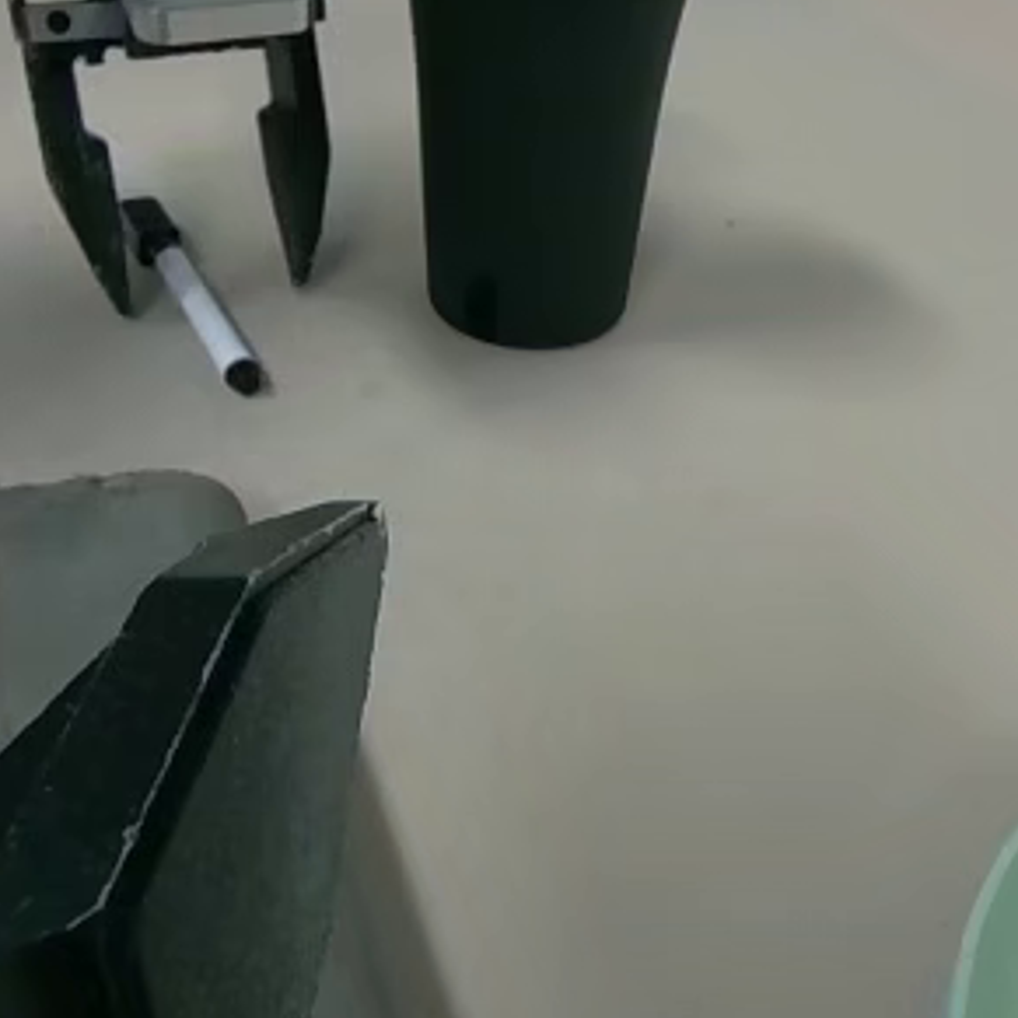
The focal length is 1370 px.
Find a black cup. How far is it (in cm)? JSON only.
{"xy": [512, 64], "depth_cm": 32.3}
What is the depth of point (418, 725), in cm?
25.8
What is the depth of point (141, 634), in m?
0.075
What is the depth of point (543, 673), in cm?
27.4
